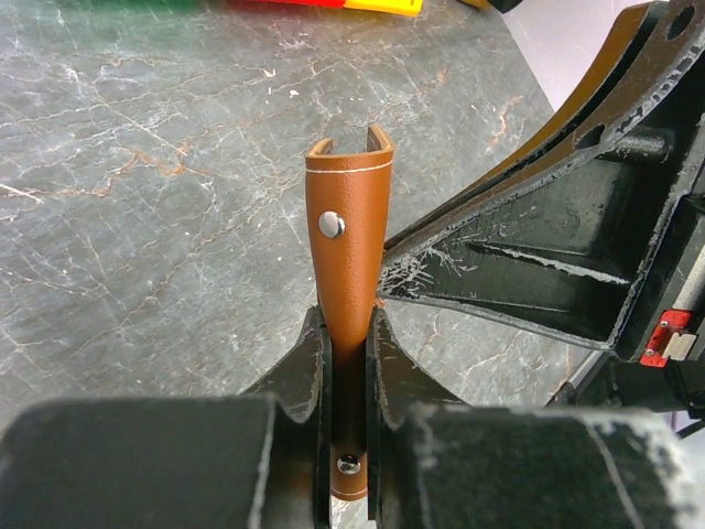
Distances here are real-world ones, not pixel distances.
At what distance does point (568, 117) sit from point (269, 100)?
0.264 m

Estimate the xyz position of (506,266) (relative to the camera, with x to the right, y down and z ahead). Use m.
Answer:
(0.049, 0.000, 0.143)

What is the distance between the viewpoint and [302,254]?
313mm

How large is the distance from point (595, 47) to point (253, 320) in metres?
0.686

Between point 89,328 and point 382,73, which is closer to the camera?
point 89,328

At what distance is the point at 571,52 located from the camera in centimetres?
68.0

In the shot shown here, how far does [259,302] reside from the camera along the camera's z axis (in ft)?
0.919

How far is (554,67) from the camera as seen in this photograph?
70.1 centimetres

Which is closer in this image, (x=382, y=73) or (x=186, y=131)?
(x=186, y=131)

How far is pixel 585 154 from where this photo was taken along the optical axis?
0.387 feet

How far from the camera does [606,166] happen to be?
0.127m

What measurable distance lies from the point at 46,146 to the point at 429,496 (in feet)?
0.947

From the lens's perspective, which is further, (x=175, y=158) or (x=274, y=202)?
(x=274, y=202)

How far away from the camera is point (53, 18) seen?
267 mm

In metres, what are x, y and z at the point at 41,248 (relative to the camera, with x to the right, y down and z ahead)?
(-0.164, -0.009, 0.220)

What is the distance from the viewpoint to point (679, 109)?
11.4 cm

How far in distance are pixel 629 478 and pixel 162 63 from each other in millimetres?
350

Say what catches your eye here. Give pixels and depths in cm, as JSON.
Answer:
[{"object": "card holder", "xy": [351, 220], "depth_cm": 10.1}]
